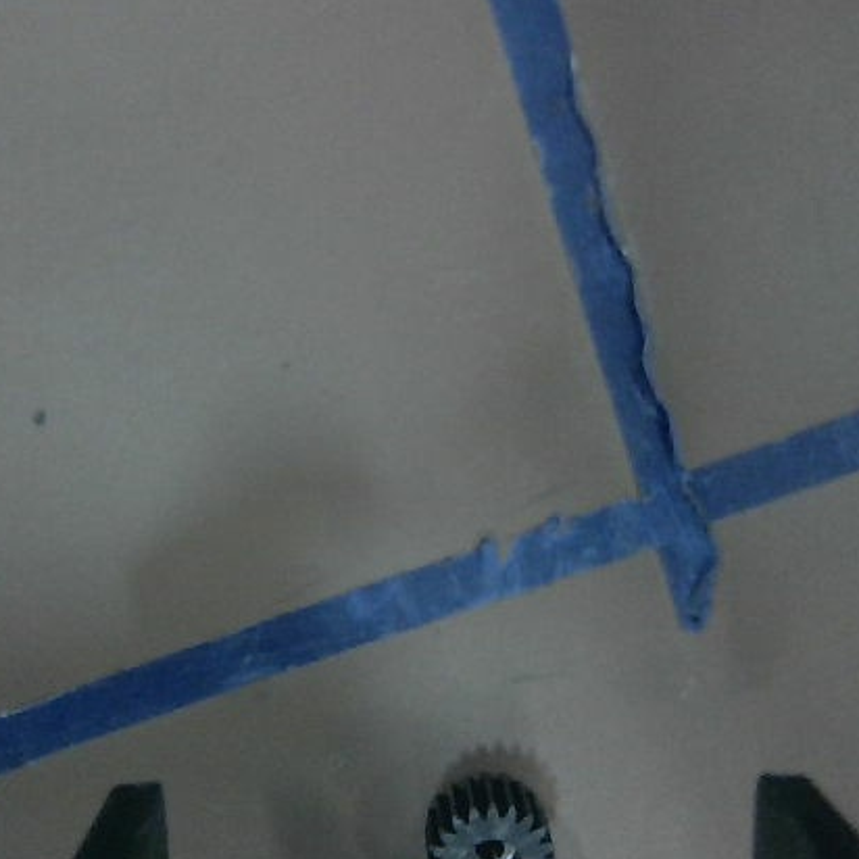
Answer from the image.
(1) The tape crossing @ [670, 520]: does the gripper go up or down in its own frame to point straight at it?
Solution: It's up in the gripper's frame.
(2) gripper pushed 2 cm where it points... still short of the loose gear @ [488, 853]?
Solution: no
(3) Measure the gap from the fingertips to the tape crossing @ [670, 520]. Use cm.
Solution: 6.0 cm.
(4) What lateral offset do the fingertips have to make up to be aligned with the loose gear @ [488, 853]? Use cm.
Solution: I'd say 0.7 cm right.
